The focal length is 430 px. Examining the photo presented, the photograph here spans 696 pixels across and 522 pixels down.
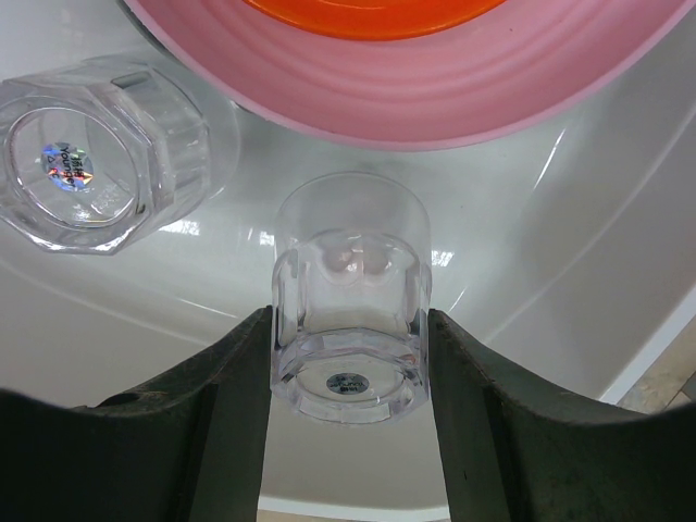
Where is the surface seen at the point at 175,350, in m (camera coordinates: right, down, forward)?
(-0.083, 0.038, 0.196)

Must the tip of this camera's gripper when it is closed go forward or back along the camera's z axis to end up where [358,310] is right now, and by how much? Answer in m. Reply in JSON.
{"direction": "back", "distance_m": 0.025}

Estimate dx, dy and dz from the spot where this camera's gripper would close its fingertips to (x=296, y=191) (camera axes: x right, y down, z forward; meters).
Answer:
(-0.025, -0.051, 0.039)

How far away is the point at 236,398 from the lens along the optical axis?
87mm

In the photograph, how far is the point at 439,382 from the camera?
0.111m

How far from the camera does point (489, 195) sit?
0.194 metres

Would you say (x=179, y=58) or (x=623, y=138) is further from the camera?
(x=623, y=138)

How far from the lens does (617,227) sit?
162 mm

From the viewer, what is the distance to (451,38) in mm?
137

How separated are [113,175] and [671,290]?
170 mm

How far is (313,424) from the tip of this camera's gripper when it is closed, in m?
0.067

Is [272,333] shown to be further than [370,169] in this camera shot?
No

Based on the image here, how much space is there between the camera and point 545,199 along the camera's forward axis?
192 mm

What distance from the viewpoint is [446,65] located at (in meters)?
0.139

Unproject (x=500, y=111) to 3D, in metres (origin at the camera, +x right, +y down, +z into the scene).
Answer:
(0.047, -0.051, 0.138)

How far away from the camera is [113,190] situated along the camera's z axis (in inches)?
4.45

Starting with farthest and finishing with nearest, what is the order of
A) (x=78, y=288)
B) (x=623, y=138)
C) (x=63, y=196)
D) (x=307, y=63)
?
(x=78, y=288) > (x=623, y=138) > (x=307, y=63) > (x=63, y=196)

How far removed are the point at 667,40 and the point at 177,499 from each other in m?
0.209

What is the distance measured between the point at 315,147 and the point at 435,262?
0.078 metres

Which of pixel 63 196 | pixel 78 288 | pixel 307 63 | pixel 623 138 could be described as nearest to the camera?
pixel 63 196

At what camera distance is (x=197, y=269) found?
7.95 inches

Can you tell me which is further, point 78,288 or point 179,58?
point 78,288

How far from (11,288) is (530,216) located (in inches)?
8.84

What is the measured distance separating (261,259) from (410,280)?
0.303 ft

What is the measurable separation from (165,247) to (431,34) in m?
0.143

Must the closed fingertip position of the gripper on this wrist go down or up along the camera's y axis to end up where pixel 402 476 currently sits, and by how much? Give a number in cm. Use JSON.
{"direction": "down", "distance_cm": 6.9}

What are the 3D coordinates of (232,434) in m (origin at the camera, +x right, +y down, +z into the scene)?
(-0.024, 0.032, 0.083)
